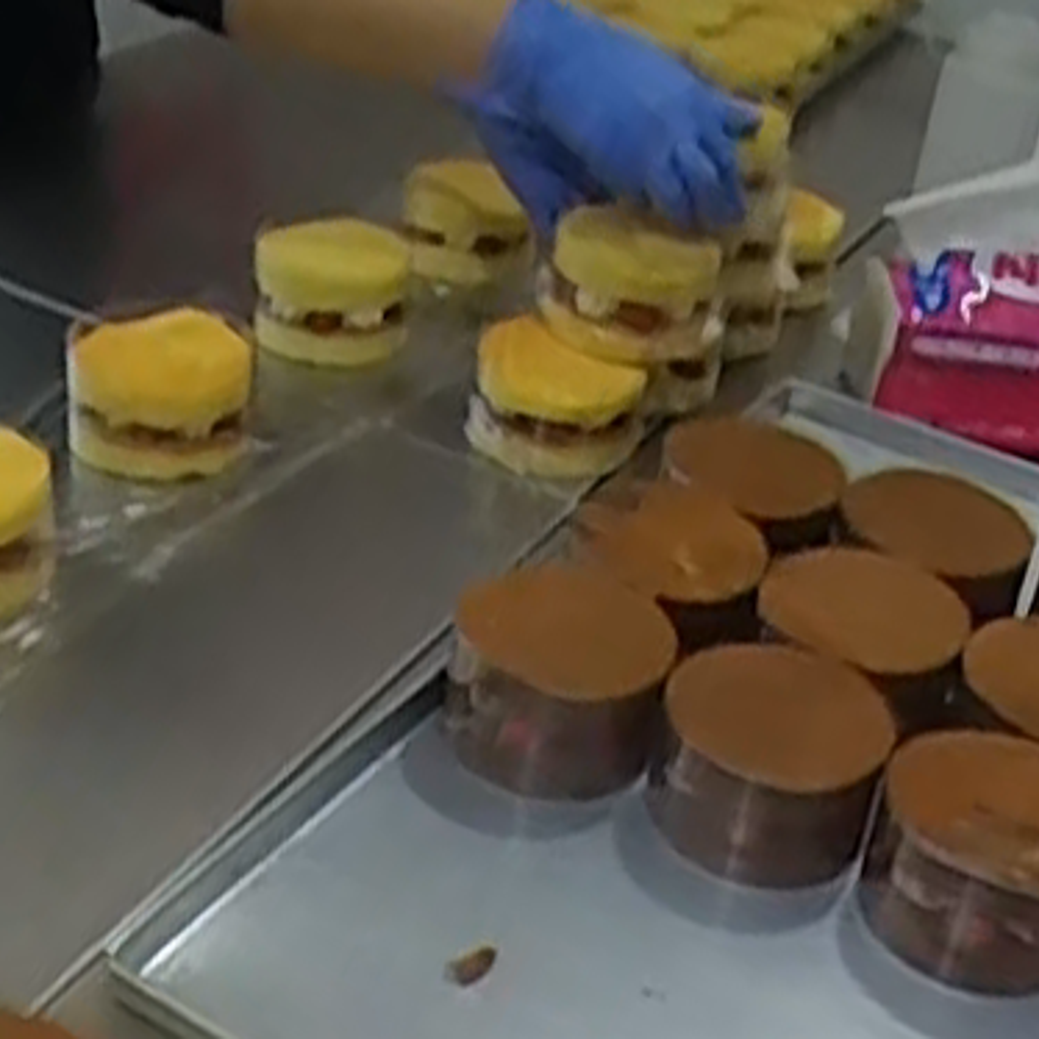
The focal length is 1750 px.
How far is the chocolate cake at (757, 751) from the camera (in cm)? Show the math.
Edges: (652, 755), (890, 755)
Physical span ≈ 10.3 cm
Span in pixels = 890 − 652 = 238 px
Depth = focal length × physical span ÷ span in pixels = 1750 × 10.3 ÷ 238 = 75.7 cm
